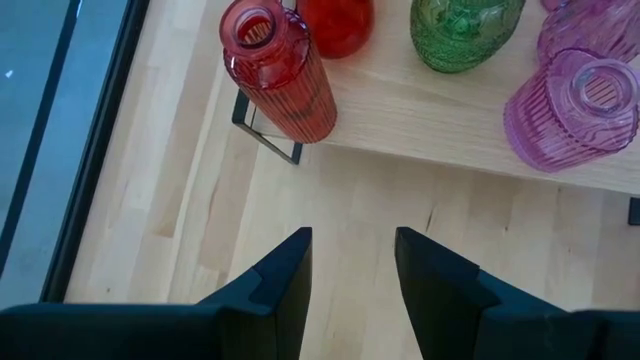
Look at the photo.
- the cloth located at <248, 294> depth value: Not found
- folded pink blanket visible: N
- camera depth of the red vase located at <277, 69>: 16.4 cm
